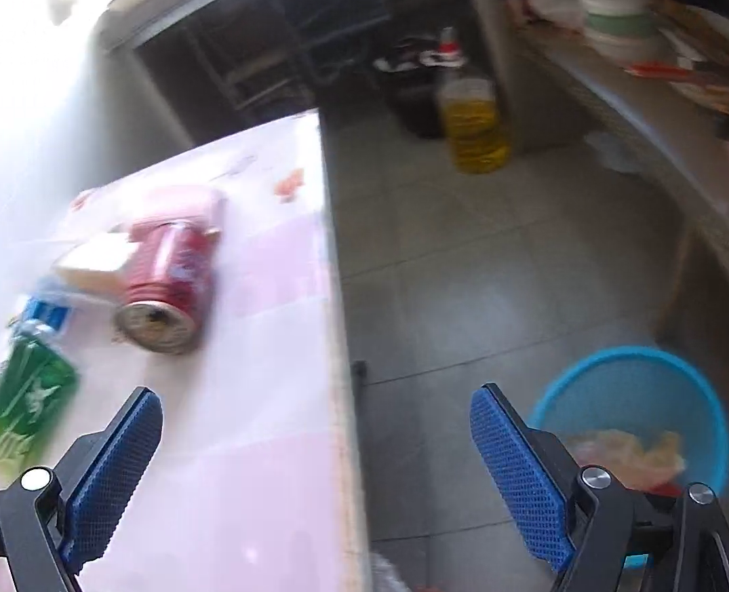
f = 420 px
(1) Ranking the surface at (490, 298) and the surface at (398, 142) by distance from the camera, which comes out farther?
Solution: surface at (398, 142)
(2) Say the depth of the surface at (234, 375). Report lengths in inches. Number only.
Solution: 10.0
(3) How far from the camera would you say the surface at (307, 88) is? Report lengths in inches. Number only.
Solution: 58.5
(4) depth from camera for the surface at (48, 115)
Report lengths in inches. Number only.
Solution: 27.1
